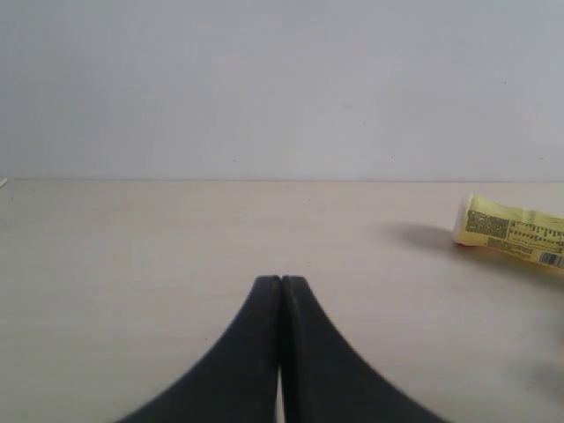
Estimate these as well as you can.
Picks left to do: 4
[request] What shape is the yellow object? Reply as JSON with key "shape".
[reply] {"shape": "cylinder"}
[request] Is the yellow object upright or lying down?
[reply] Lying down
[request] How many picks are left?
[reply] 4 picks
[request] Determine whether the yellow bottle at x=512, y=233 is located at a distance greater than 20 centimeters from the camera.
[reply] Yes
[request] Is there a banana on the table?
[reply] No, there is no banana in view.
